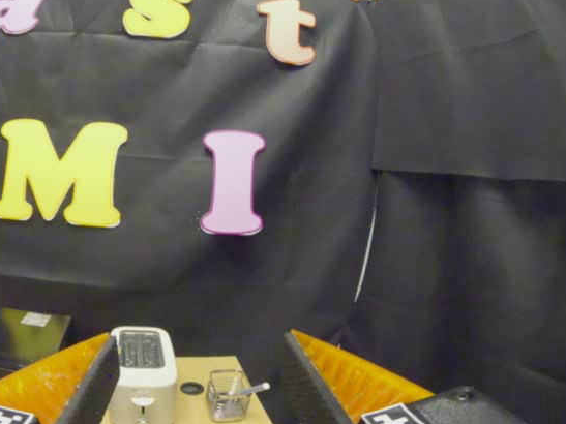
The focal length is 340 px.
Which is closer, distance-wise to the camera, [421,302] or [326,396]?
[326,396]

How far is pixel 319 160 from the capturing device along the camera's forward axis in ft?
3.147

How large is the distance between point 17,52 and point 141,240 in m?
0.712

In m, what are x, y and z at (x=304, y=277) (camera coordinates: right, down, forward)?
(0.070, 0.216, 0.961)

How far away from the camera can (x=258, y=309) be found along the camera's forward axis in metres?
0.916

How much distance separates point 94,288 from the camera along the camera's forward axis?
0.728m

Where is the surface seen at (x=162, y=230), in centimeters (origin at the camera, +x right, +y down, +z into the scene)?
(-30.1, 5.3, 79.6)

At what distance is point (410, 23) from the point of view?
0.839 metres

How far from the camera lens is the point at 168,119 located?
0.787 metres

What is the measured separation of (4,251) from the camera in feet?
2.072

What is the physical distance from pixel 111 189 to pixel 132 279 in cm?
27.2

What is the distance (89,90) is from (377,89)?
87.2 centimetres

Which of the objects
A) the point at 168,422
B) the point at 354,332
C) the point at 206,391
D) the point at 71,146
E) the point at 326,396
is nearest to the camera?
the point at 326,396

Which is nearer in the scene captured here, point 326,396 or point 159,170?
point 326,396

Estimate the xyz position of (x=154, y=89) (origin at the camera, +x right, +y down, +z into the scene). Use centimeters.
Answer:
(-31.9, -37.1, 76.9)

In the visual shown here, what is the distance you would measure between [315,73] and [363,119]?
0.718ft

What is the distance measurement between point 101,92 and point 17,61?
0.288 meters

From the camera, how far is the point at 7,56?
573mm

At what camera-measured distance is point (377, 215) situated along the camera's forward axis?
3.249ft

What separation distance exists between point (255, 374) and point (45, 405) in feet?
3.299

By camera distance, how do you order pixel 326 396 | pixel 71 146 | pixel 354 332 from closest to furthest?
pixel 326 396 < pixel 71 146 < pixel 354 332

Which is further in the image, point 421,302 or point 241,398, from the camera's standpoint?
point 421,302

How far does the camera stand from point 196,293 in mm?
839
